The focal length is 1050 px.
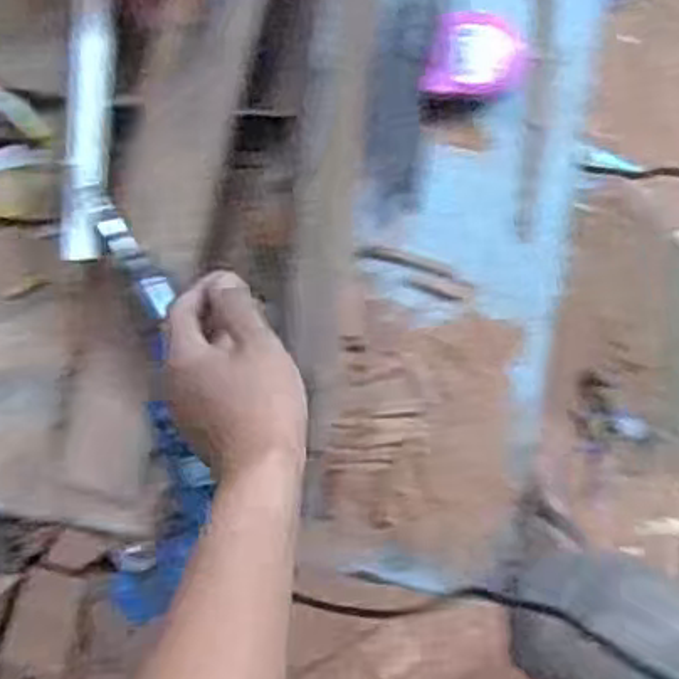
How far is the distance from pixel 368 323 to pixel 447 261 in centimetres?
7.9

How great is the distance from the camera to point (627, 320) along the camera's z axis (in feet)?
4.20

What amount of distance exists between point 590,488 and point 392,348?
0.58 meters

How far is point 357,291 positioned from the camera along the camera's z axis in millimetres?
816

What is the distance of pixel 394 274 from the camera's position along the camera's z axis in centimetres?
83.2

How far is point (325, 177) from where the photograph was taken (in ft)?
2.42

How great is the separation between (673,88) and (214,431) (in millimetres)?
931

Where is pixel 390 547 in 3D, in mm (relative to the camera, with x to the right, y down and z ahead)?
(40, 161, 829)

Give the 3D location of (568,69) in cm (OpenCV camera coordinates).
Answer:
(17.6, -20.7, 79.9)

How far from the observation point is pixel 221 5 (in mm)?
771

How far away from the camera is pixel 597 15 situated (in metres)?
0.80

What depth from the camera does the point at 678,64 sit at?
50.53 inches

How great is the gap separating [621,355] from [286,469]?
2.654 ft

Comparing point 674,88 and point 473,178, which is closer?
point 473,178

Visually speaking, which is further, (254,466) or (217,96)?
(217,96)

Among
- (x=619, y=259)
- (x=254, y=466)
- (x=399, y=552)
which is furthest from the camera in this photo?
(x=619, y=259)

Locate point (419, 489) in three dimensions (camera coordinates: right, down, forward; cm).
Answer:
(6.2, 11.7, 83.1)

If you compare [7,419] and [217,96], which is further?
[7,419]

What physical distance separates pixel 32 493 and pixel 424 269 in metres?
0.38

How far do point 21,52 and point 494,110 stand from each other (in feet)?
1.38

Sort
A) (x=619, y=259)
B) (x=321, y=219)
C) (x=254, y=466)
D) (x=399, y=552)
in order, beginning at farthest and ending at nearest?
(x=619, y=259) → (x=399, y=552) → (x=321, y=219) → (x=254, y=466)

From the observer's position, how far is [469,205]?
81.6cm

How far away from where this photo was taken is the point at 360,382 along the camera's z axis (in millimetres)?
819
